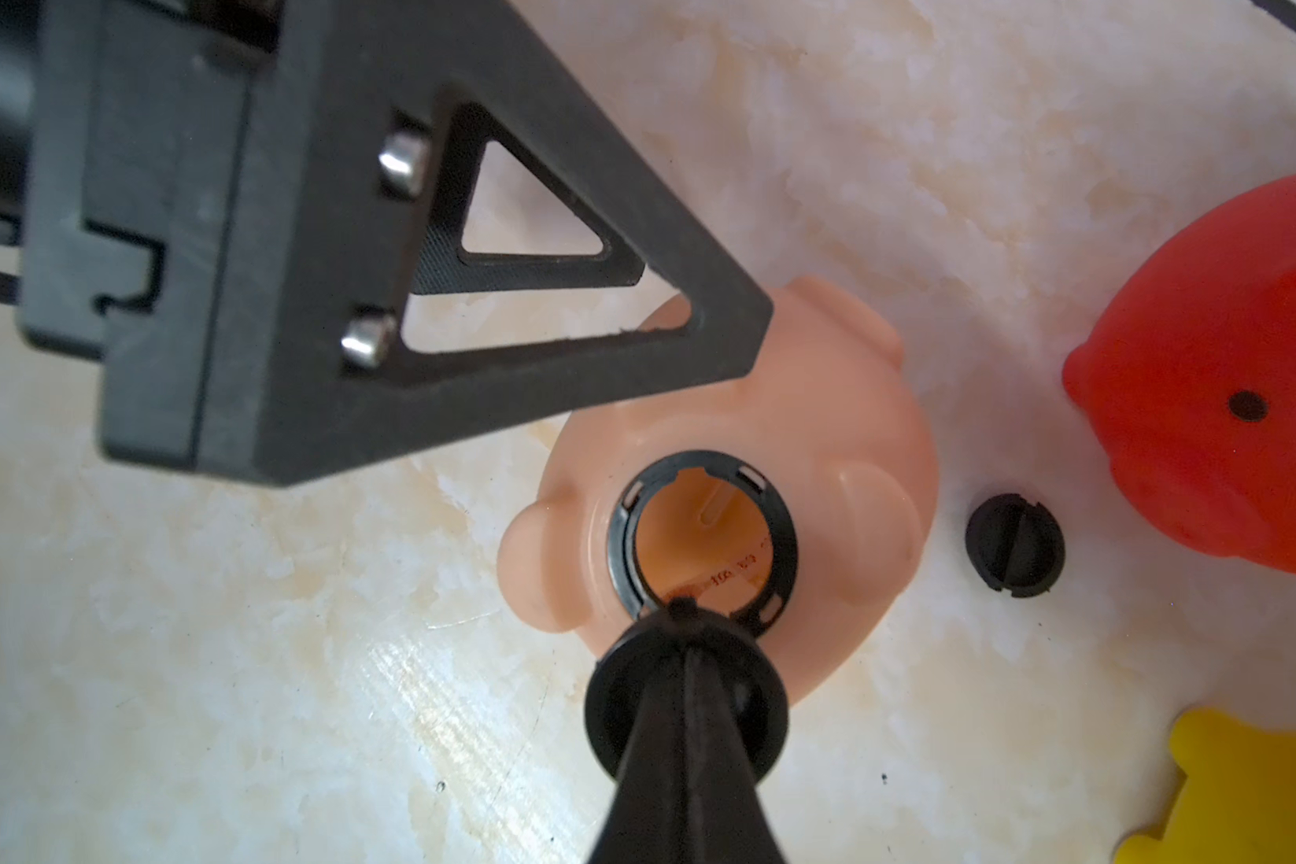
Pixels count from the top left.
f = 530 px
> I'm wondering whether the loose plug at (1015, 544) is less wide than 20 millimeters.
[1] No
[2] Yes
[1] No
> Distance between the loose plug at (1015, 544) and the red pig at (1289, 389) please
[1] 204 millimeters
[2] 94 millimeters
[2] 94 millimeters
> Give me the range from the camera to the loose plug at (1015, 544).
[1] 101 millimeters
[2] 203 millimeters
[2] 203 millimeters
